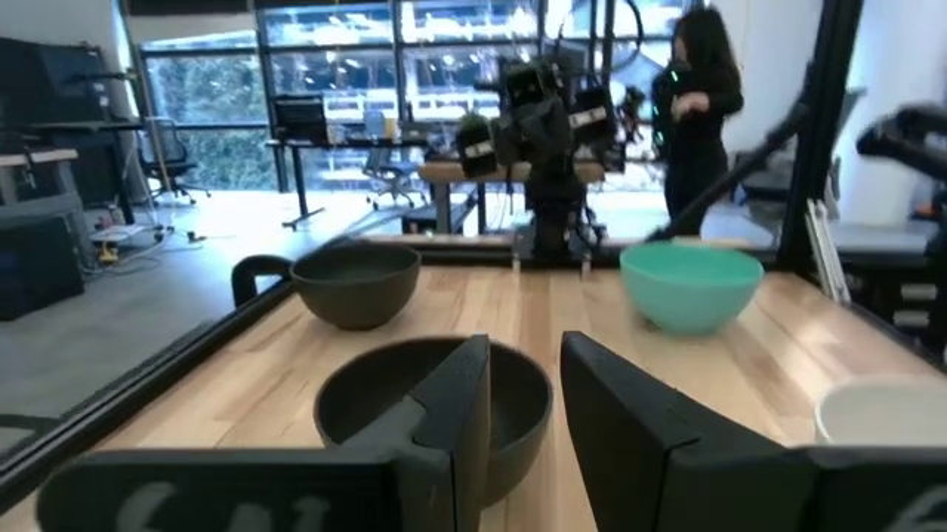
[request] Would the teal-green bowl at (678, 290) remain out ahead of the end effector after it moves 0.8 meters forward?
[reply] no
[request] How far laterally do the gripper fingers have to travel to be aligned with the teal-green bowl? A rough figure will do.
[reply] right by 0.19 meters
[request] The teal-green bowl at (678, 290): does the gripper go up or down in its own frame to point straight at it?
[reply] down
